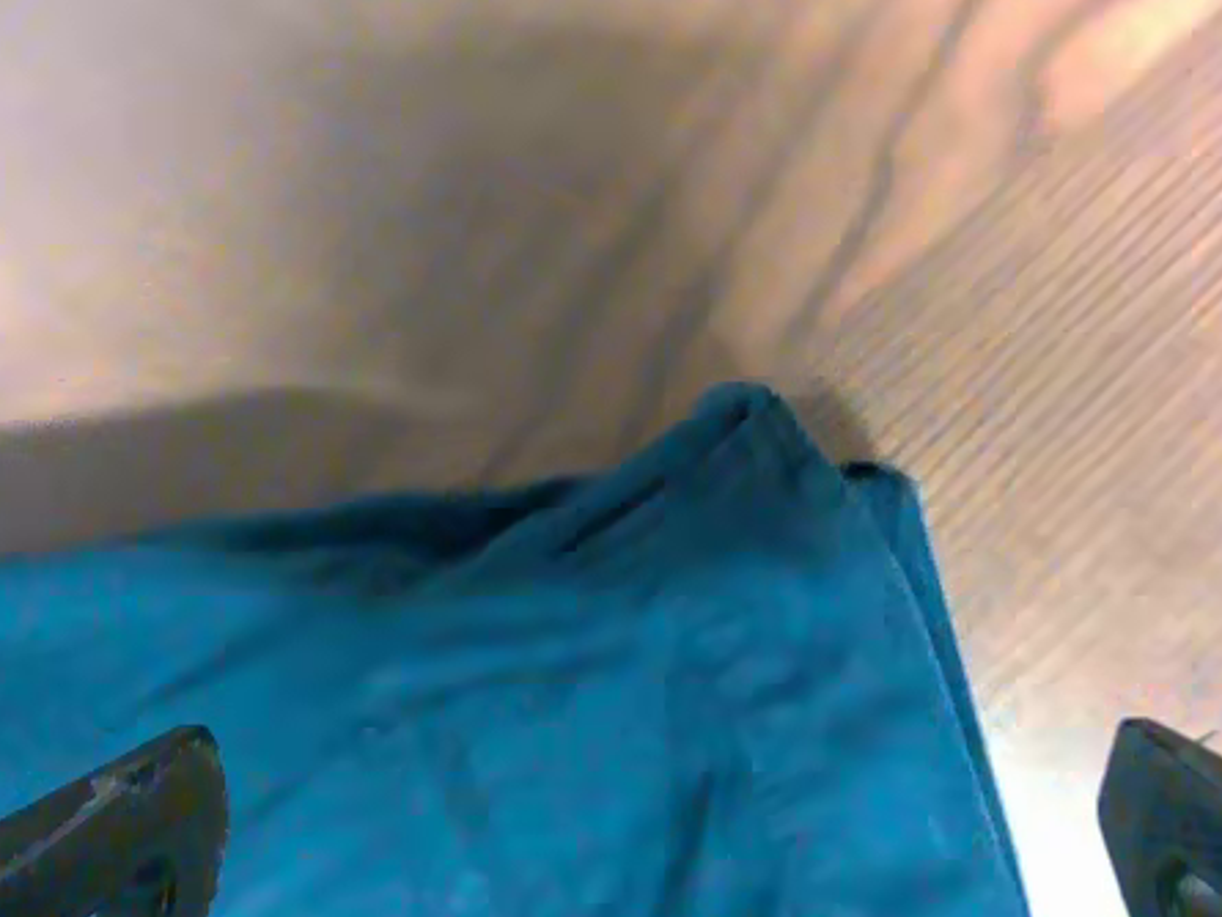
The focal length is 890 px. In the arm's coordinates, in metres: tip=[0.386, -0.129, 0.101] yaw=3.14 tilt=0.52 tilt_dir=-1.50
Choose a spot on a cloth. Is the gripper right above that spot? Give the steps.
Cloth: pixel (608, 698)
Where the gripper would land: (678, 670)
Gap right in the picture ≈ -0.016 m
Gap up in the picture ≈ -0.007 m
Picture right, in the arm's axes = (cos(yaw), sin(yaw)) = (cos(3.14), sin(3.14)) = (-1.000, 0.002)
Picture up, in the arm's axes = (-sin(yaw), cos(yaw)) = (-0.002, -1.000)
Move = gap right × picture right + gap up × picture up = -0.016 × (-1.000, 0.002) + (-0.007) × (-0.002, -1.000) = (0.016, 0.007) m
Goal = tip + move = (0.386, -0.129) + (0.016, 0.007) = (0.402, -0.122) m
Length of the move = √(0.016² + 0.007²) = 0.017 m
Lined up (within 0.02 m)? 0.017 < 0.02, so yes
